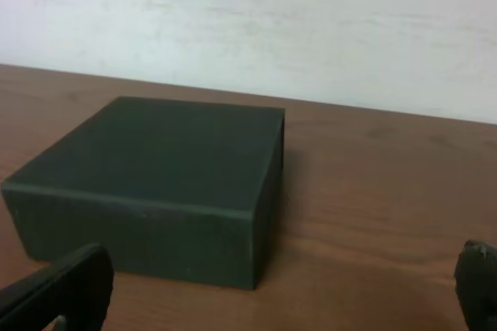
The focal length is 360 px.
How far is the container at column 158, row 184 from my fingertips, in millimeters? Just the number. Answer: 208
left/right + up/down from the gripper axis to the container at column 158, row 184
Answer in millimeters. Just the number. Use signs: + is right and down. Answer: -97, 78
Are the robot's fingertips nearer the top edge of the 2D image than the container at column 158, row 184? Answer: no
